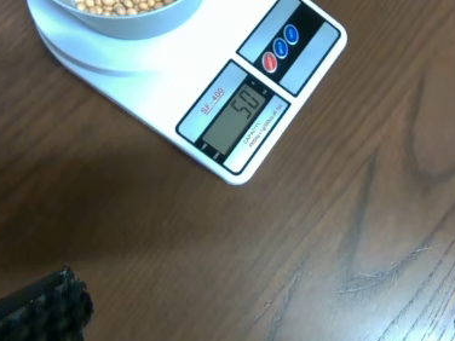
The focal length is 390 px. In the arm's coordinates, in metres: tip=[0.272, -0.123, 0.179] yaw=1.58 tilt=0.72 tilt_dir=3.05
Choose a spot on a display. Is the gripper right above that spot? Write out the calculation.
Display: at (245, 104)
Spot straight below the gripper: (252, 276)
Error right in the picture ≈ -0.008 m
Error up in the picture ≈ 0.119 m
Picture right, in the arm's axes = (cos(yaw), sin(yaw)) = (cos(1.58), sin(1.58)) = (-0.009, 1.000)
Picture up, in the arm's axes = (-sin(yaw), cos(yaw)) = (-1.000, -0.009)
Move = error right × picture right + error up × picture up = -0.008 × (-0.009, 1.000) + 0.119 × (-1.000, -0.009) = (-0.119, -0.009) m
Target = tip + move = (0.272, -0.123) + (-0.119, -0.009) = (0.153, -0.132) m
Length of the move = √((-0.119)² + (-0.009)²) = 0.119 m
Lined up (within 0.02 m)? 0.119 ≥ 0.02, so no
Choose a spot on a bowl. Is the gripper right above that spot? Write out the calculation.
Bowl: at (172, 15)
Spot straight below the gripper: (252, 276)
Error right in the picture ≈ -0.053 m
Error up in the picture ≈ 0.150 m
Picture right, in the arm's axes = (cos(yaw), sin(yaw)) = (cos(1.58), sin(1.58)) = (-0.009, 1.000)
Picture up, in the arm's axes = (-sin(yaw), cos(yaw)) = (-1.000, -0.009)
Move = error right × picture right + error up × picture up = -0.053 × (-0.009, 1.000) + 0.150 × (-1.000, -0.009) = (-0.150, -0.054) m
Target = tip + move = (0.272, -0.123) + (-0.150, -0.054) = (0.122, -0.177) m
Length of the move = √((-0.150)² + (-0.054)²) = 0.159 m
Lined up (within 0.02 m)? 0.159 ≥ 0.02, so no
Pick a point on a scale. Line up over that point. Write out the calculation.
Scale: at (216, 81)
Spot straight below the gripper: (252, 276)
Error right in the picture ≈ -0.029 m
Error up in the picture ≈ 0.134 m
Picture right, in the arm's axes = (cos(yaw), sin(yaw)) = (cos(1.58), sin(1.58)) = (-0.009, 1.000)
Picture up, in the arm's axes = (-sin(yaw), cos(yaw)) = (-1.000, -0.009)
Move = error right × picture right + error up × picture up = -0.029 × (-0.009, 1.000) + 0.134 × (-1.000, -0.009) = (-0.134, -0.030) m
Target = tip + move = (0.272, -0.123) + (-0.134, -0.030) = (0.138, -0.153) m
Length of the move = √((-0.134)² + (-0.030)²) = 0.137 m
Already lined up (within 0.02 m)? 0.137 ≥ 0.02, so no
